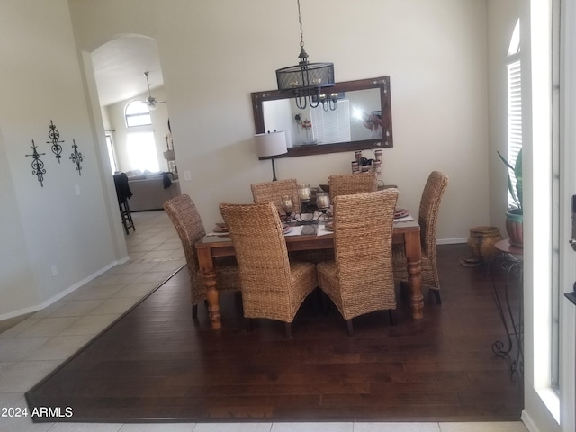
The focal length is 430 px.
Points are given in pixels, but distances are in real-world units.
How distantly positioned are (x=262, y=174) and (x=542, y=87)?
3725 mm

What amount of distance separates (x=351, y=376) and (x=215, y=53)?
12.7 ft

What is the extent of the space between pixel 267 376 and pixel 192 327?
1061mm

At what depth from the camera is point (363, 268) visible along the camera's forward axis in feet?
9.61

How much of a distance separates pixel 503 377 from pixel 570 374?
85cm

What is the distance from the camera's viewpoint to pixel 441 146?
15.7 feet

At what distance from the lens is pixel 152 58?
27.5ft

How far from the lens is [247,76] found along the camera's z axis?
4.92 m

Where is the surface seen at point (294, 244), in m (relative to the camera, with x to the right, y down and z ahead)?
(0.05, 0.21, 3.11)

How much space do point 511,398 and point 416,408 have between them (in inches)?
19.0

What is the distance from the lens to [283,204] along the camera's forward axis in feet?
11.0

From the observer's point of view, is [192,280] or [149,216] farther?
[149,216]

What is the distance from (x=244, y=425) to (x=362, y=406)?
619mm

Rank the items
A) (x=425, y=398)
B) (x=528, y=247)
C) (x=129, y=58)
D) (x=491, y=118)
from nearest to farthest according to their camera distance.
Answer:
1. (x=528, y=247)
2. (x=425, y=398)
3. (x=491, y=118)
4. (x=129, y=58)

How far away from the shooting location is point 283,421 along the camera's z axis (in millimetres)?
2199

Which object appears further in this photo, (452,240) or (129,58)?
(129,58)

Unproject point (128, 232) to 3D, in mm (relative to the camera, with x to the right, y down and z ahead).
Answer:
(-2859, 298, 7672)

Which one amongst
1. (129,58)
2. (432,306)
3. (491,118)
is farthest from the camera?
(129,58)

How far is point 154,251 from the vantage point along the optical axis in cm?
612

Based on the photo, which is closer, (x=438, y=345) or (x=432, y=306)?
(x=438, y=345)

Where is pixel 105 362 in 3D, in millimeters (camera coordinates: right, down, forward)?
(-1292, 1037, 3039)

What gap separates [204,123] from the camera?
509 centimetres

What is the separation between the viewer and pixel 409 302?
3.45 m
